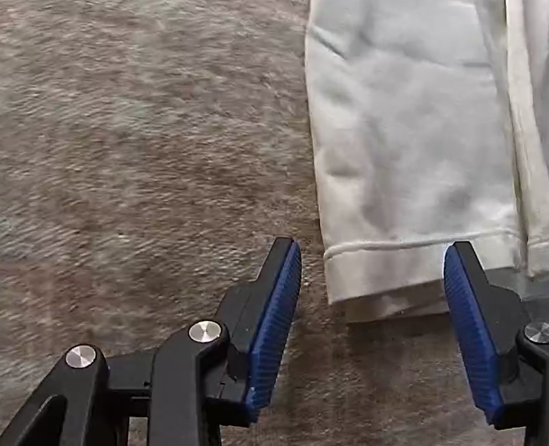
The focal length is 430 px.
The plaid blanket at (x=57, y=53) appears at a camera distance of 11.5 centimetres.
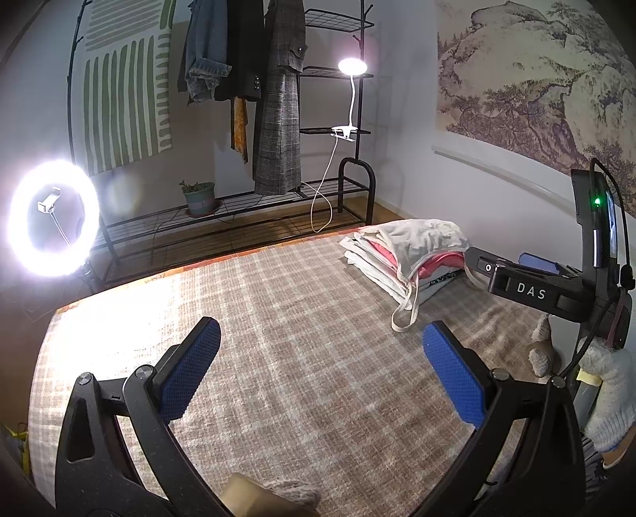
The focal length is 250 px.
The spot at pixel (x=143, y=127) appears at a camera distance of 70.6 centimetres.
